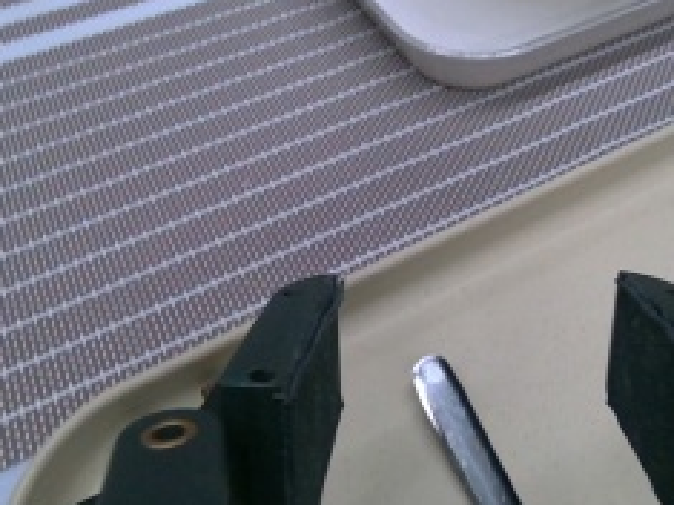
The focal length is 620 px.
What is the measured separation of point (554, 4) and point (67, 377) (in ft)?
0.666

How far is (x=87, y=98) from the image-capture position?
22.5 cm

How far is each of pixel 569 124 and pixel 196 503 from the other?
0.175 m

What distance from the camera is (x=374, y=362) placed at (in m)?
0.151

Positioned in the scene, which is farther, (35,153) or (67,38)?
(67,38)

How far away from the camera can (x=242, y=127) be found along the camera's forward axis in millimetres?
209

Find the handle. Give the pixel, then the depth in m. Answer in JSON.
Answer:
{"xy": [483, 477], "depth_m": 0.131}

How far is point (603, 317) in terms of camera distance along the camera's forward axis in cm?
15.1

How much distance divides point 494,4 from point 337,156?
0.299ft

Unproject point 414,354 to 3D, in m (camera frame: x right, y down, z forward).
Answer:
(0.019, 0.025, 0.151)

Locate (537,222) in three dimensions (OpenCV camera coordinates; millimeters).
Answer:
(55, -8, 166)

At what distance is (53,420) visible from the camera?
0.511 ft

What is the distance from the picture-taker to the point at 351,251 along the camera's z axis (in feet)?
0.575

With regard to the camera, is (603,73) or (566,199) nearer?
(566,199)

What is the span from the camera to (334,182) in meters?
0.191

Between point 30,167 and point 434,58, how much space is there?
0.131m

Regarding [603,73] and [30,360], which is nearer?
[30,360]

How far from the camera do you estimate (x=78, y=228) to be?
0.626 feet
